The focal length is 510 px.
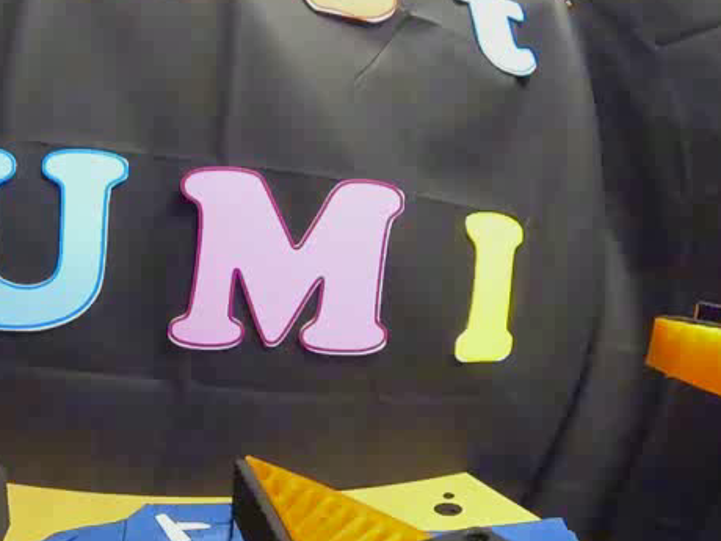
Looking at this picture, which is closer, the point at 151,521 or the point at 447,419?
the point at 151,521

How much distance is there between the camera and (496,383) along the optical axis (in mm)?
1005

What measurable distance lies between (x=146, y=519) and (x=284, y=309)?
0.434m

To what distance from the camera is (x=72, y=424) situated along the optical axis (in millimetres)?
654

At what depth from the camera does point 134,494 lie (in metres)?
0.716

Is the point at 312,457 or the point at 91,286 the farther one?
the point at 312,457

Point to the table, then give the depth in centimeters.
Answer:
[69, 505], 62.0 centimeters

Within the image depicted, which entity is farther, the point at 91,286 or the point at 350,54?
the point at 350,54

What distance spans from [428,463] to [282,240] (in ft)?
1.915

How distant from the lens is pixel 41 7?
58.6 centimetres

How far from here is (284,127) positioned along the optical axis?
2.558 ft

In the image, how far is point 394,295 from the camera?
2.854 ft

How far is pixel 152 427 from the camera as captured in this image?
71.1 cm

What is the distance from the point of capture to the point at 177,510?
699 mm

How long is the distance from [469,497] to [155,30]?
111.1 centimetres

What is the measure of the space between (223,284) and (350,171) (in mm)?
303

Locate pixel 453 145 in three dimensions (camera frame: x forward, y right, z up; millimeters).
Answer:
(923, 193, 253)

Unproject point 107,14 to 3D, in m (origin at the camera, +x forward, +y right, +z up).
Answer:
(0.641, -0.362, 0.481)
